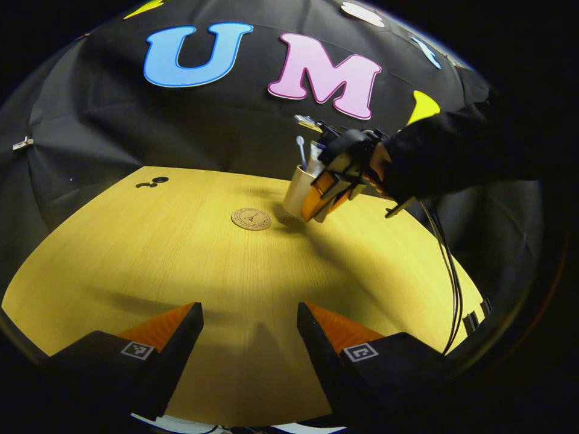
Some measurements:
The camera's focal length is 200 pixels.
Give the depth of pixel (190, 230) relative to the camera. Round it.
32 centimetres
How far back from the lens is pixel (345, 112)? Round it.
53 centimetres
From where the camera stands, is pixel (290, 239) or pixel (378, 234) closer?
pixel (290, 239)
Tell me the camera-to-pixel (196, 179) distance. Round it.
53 centimetres
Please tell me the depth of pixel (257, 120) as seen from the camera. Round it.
52 centimetres
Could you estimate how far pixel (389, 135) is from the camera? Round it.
61 centimetres
